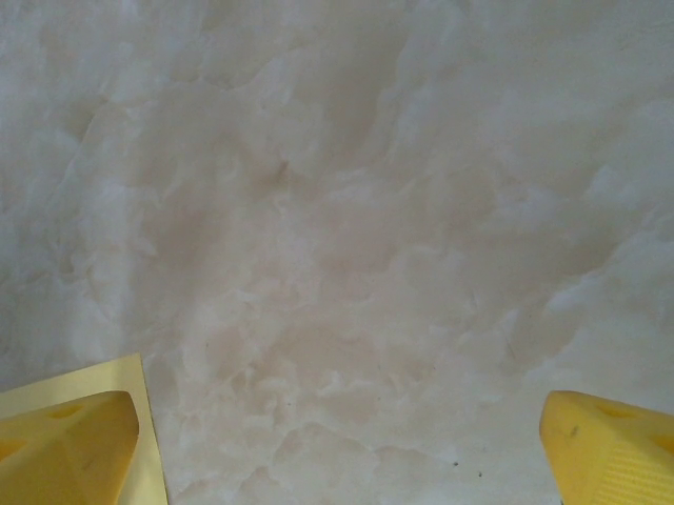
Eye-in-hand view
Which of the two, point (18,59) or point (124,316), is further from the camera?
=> Point (18,59).
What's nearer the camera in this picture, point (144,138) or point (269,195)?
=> Point (269,195).
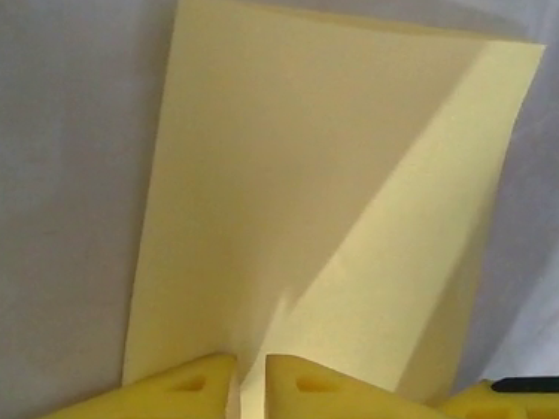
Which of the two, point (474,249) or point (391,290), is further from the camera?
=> Point (474,249).
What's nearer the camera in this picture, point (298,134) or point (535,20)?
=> Point (298,134).
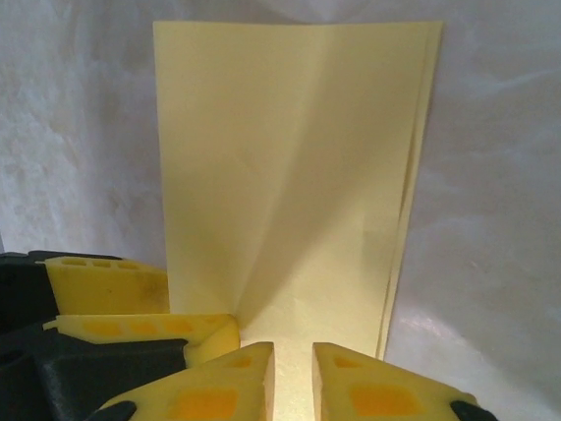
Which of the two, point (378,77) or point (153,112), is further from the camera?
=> Point (153,112).
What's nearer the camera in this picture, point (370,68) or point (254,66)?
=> Point (370,68).
